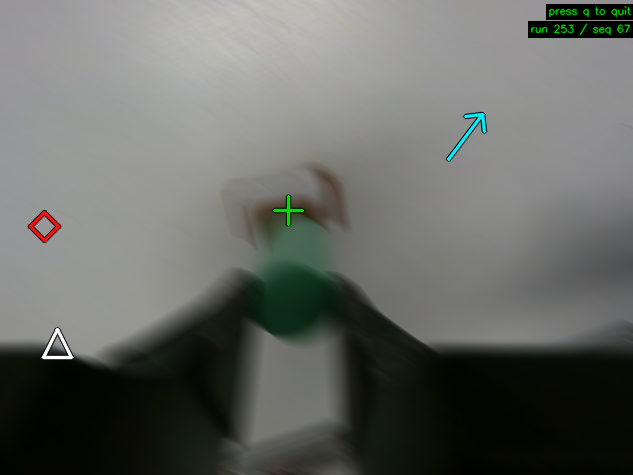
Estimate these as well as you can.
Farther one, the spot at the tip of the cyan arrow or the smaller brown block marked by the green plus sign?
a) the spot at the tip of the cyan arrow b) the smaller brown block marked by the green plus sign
a) the spot at the tip of the cyan arrow

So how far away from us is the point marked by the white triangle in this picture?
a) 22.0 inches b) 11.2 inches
b) 11.2 inches

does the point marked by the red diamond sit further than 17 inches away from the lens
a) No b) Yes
a) No

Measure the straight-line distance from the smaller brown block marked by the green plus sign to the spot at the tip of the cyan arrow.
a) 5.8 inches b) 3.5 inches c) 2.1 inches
a) 5.8 inches

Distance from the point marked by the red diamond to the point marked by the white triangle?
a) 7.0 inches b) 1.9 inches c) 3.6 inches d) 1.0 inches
c) 3.6 inches

